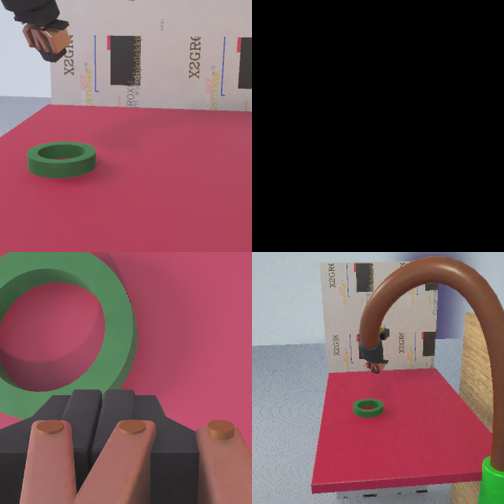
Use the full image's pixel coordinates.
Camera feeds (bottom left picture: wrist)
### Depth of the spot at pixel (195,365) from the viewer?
The spot at pixel (195,365) has a depth from the camera of 29.3 centimetres.

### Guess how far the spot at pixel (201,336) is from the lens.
The photo places the spot at pixel (201,336) at a depth of 29.6 centimetres.

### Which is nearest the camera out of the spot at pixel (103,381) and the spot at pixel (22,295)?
The spot at pixel (103,381) and the spot at pixel (22,295) differ in depth, and the closer of them is the spot at pixel (103,381).

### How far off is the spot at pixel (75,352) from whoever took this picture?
The z-distance from the camera to the spot at pixel (75,352) is 30.6 centimetres.

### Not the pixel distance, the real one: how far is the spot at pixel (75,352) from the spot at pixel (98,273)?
distance from the spot at pixel (75,352) to the spot at pixel (98,273) is roughly 5.3 centimetres

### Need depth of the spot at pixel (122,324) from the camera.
As far as I can tell, the spot at pixel (122,324) is 27.9 centimetres from the camera.

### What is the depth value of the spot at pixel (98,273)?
The photo places the spot at pixel (98,273) at a depth of 28.7 centimetres.

